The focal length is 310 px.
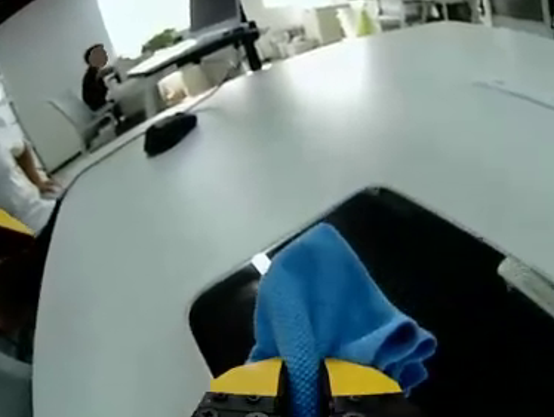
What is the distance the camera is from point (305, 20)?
4.17 metres

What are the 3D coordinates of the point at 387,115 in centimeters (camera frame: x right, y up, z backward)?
(11.6, 10.0, -30.8)

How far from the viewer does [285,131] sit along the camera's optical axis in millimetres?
336

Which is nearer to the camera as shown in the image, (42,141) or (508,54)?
(508,54)

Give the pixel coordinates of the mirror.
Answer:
[536, 377]

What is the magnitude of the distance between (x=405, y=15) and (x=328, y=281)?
11.972 feet

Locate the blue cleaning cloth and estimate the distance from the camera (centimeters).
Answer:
(328, 303), 12.1 centimeters

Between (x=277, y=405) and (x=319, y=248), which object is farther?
(x=319, y=248)

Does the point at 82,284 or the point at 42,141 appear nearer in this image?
the point at 82,284

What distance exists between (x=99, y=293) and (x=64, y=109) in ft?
7.43

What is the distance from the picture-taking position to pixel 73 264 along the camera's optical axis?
0.25 m

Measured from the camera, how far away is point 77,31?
3.13 m

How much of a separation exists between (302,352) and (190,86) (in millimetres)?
4178

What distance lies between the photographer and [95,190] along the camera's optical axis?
384mm

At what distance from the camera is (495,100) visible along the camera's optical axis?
285mm

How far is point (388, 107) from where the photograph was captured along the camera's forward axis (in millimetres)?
323

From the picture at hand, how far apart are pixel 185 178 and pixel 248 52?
2.091 ft

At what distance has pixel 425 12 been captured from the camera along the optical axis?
2896 mm

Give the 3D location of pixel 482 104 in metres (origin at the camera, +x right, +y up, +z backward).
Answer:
(0.227, 0.119, -0.282)
